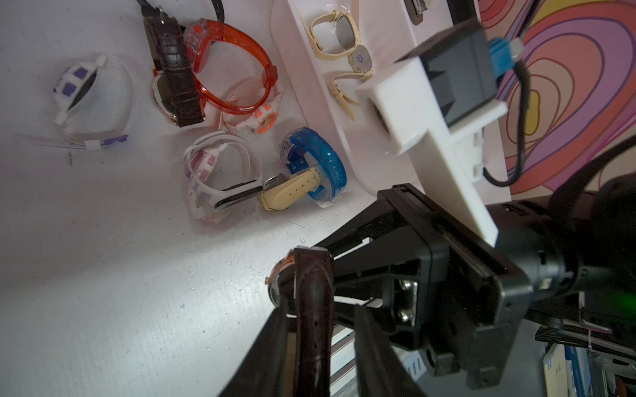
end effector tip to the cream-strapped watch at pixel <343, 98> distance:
10 inches.
